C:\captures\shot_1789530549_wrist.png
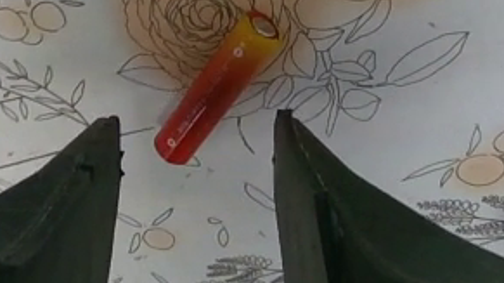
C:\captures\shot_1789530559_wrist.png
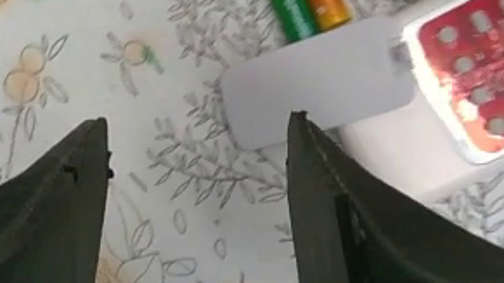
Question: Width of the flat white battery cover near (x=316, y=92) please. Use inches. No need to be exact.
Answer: roughly 1 in

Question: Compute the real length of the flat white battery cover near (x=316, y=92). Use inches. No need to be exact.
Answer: roughly 2 in

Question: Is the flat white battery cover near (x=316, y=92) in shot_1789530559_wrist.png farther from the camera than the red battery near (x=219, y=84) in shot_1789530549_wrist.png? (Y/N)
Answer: Y

